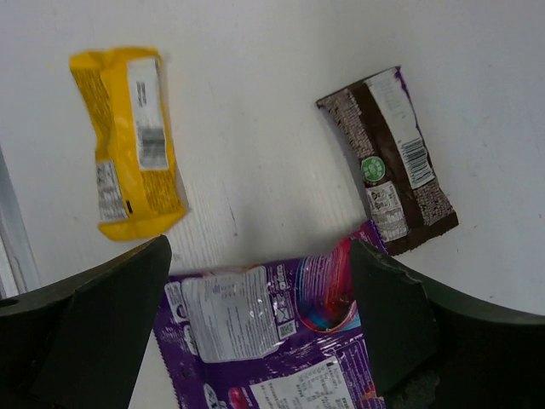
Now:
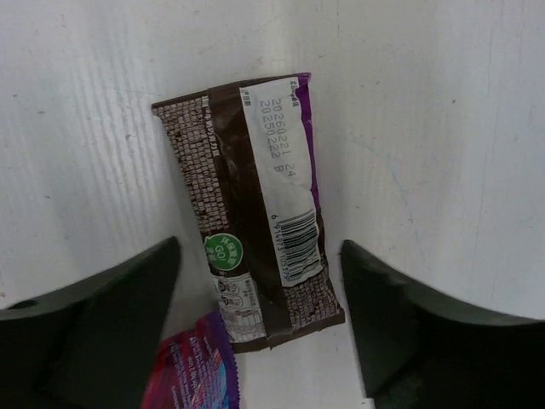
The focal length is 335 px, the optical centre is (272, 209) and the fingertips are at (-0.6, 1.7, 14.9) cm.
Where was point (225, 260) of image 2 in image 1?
[375, 173]
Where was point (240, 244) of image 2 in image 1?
[382, 162]
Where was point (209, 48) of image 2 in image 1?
[340, 68]
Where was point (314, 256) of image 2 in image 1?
[427, 168]
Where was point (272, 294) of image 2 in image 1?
[407, 193]
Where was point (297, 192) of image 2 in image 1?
[409, 126]
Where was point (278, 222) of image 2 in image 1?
[402, 145]
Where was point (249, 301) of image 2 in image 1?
[393, 201]
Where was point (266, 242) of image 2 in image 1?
[397, 158]
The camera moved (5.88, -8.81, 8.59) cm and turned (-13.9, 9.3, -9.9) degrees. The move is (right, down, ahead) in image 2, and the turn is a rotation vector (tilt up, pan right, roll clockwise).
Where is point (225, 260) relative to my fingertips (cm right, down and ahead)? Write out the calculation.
Match in image 1: (375, 173)
Lens distortion: small
Without the rotation = (375, 173) rotated by (13.9, -9.3, 9.9) degrees = (333, 105)
Shift in y = 105 − 260 = -155 px
Pixels from centre = 105 − 209 = -104 px
Depth = (focal length × move down − pixels from centre × move ahead) / shift = (335 × (-8.81) − (-104) × 8.59) / (-155) = (-2951.35 − (-893.36)) / (-155) = -2057.99 / (-155) = 13.3 cm
Right of the camera = (x − centre x) × depth / focal length = (225 − 272) × 13.3 / 335 = -1.9 cm
Down from the camera = (y − centre y) × depth / focal length = (260 − 209) × 13.3 / 335 = 2.0 cm
Offset = (right, down, depth) − fingertips = (-1.9, 2.0, 13.3) − (-0.6, 1.7, 14.9) = (-1.3, 0.3, -1.6) cm
Is that point where the fingertips would close? maybe
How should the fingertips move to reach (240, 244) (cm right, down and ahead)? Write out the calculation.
Match in image 1: (382, 162)
Lens distortion: small
Without the rotation = (382, 162) rotated by (13.9, -9.3, 9.9) degrees = (342, 95)
Shift in y = 95 − 244 = -149 px
Pixels from centre = 95 − 209 = -114 px
Depth = (focal length × move down − pixels from centre × move ahead) / shift = (335 × (-8.81) − (-114) × 8.59) / (-149) = (-2951.35 − (-979.26)) / (-149) = -1972.09 / (-149) = 13.2 cm
Right of the camera = (x − centre x) × depth / focal length = (240 − 272) × 13.2 / 335 = -1.3 cm
Down from the camera = (y − centre y) × depth / focal length = (244 − 209) × 13.2 / 335 = 1.4 cm
Offset = (right, down, depth) − fingertips = (-1.3, 1.4, 13.2) − (-0.6, 1.7, 14.9) = (-0.7, -0.3, -1.7) cm
Is that point where the fingertips would close? maybe
